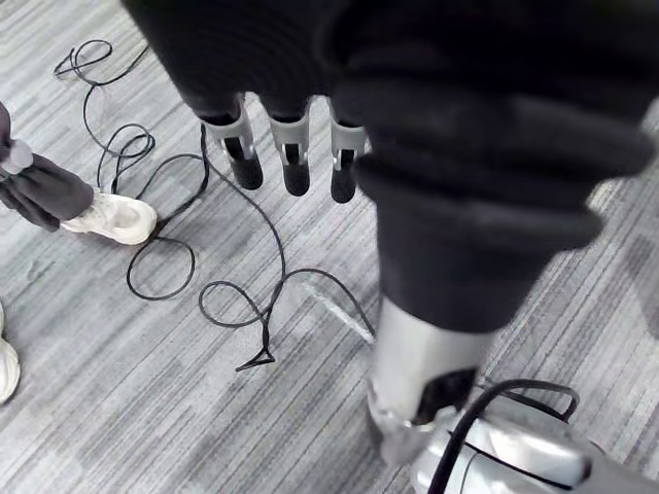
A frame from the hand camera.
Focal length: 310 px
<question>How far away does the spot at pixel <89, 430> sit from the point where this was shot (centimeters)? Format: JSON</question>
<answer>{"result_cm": 53.3}</answer>
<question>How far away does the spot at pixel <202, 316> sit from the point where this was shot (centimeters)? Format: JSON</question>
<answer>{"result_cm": 59.2}</answer>
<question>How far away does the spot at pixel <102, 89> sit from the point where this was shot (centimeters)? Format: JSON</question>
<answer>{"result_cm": 84.6}</answer>
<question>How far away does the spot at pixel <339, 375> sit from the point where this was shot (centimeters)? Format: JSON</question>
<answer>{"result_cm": 50.6}</answer>
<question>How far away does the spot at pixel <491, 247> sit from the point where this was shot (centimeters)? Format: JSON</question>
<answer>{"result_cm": 7.1}</answer>
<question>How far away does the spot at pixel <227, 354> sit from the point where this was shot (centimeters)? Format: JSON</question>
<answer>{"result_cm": 55.2}</answer>
